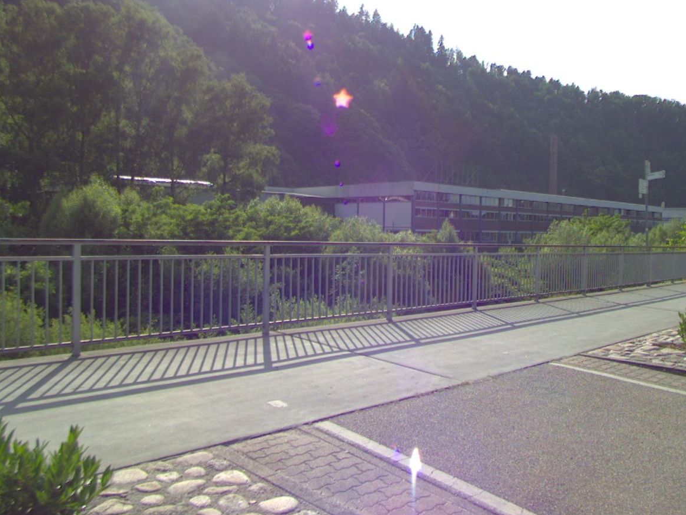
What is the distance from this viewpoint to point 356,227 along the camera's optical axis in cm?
4341

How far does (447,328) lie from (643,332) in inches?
122

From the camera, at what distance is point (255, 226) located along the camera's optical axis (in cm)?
4393

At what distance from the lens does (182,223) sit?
37817 millimetres

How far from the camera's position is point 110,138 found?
62.0 m

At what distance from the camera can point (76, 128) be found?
62.6 meters

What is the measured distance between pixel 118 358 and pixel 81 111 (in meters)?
42.9

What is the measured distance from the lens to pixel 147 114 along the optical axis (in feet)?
218

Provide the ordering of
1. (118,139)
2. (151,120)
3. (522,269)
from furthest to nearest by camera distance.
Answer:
(118,139)
(151,120)
(522,269)

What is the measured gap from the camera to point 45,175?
185 ft

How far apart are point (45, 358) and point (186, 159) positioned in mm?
49614

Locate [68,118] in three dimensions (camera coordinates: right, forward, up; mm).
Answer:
(-26827, 57464, 13049)

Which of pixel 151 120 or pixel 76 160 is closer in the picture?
pixel 76 160

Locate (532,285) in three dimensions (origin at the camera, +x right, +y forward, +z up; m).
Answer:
(4.04, 12.50, -0.57)

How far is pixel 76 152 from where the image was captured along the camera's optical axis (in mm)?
60789

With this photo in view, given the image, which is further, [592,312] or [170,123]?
[170,123]

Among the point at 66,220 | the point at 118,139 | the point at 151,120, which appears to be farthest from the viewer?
the point at 118,139

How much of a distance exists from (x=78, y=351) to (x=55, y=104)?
39.6 meters

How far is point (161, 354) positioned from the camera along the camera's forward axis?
25.3 m

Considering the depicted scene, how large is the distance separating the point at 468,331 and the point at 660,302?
272 inches

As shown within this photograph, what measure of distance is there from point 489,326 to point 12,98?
61.3 m

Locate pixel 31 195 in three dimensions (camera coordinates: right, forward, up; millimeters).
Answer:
(-29746, 56296, 5698)

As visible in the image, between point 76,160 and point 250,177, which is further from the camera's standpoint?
point 250,177
